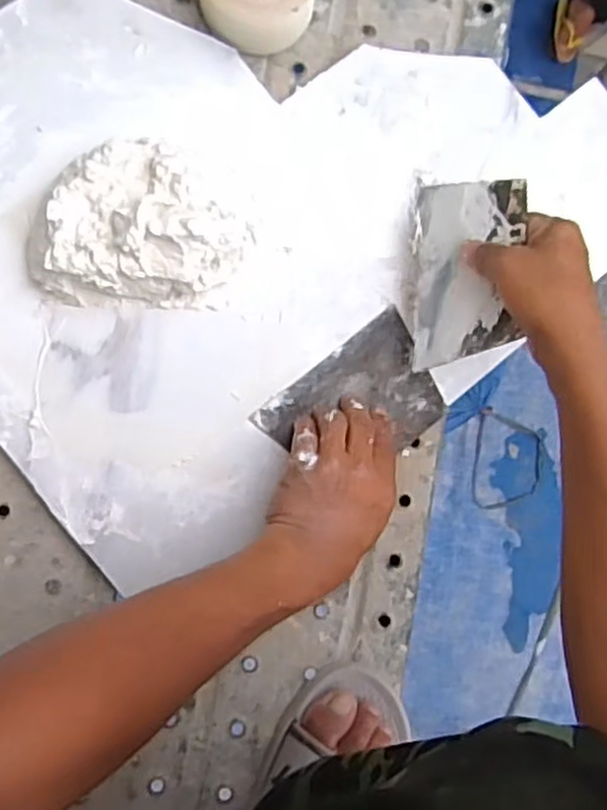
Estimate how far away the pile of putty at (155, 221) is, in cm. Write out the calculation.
Opposite edges: (28, 234), (257, 232)
Physical size across the view ≈ 18.1 cm
Size in the image = sqrt((257 - 28)^2 + (234 - 232)^2) = 229 px
Focal length ≈ 730 px
Depth = focal length * physical size / size in the image = 730 * 18.1 / 229 = 57.7 cm
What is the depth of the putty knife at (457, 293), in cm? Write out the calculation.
Opposite edges: (468, 182), (458, 360)
Physical size across the view ≈ 14.1 cm
Size in the image = sqrt((468 - 458)^2 + (360 - 182)^2) = 178 px
Depth = focal length * physical size / size in the image = 730 * 14.1 / 178 = 57.8 cm
